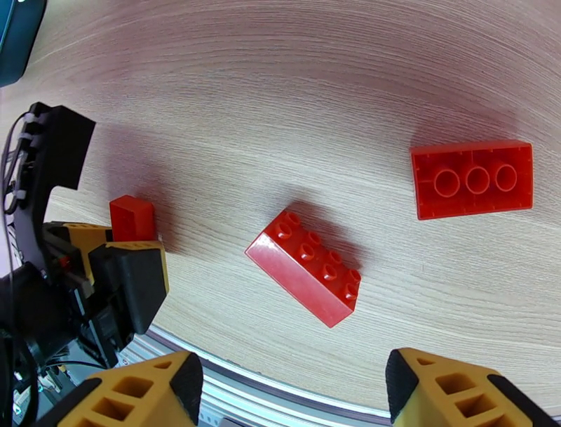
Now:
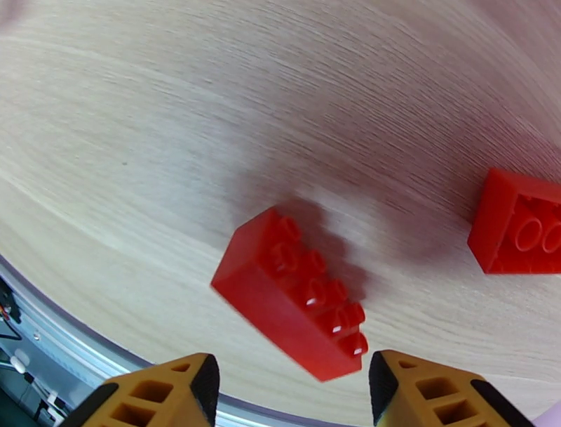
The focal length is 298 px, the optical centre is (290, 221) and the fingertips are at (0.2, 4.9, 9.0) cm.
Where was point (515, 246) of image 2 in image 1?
[437, 194]
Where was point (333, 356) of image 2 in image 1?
[328, 298]
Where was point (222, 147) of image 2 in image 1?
[249, 179]
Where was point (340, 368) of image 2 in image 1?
[339, 312]
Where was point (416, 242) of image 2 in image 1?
[382, 216]
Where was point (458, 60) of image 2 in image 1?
[365, 88]
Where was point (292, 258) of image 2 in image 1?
[288, 230]
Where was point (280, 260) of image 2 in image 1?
[279, 231]
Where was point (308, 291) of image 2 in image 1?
[301, 249]
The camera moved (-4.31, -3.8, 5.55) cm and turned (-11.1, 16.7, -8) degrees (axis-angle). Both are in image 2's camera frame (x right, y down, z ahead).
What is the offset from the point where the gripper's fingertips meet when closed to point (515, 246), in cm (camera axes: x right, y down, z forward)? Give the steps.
Same point in image 1: (437, 194)
Lens distortion: too large to triangulate
Estimated depth: about 7.7 cm
Right of the camera: about 7.7 cm
Down from the camera: about 0.9 cm
Offset = (right, down, depth) - fingertips = (7.7, 0.9, 7.7) - (0.2, 4.9, 9.0) = (7.5, -4.0, -1.3) cm
Between the fingers? no
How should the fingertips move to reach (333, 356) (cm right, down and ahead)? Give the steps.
Same point in image 1: (328, 298)
Lens distortion: small
Without the rotation = (328, 298) rotated by (11.1, -16.7, 8) degrees = (234, 237)
Shift in y = 237 - 356 = -119 px
Pixels from centre = 237 - 221 = 16 px
Depth = (focal length * move down - pixels from centre * move ahead) / shift = (298 * (-3.8) - 16 * 5.55) / (-119) = (-1132.4 - 88.8) / (-119) = -1221.2 / (-119) = 10.3 cm
Right of the camera: about 1.6 cm
Down from the camera: about 5.1 cm
Offset = (right, down, depth) - fingertips = (1.6, 5.1, 10.3) - (0.2, 4.9, 9.0) = (1.4, 0.2, 1.3) cm
Between the fingers? maybe
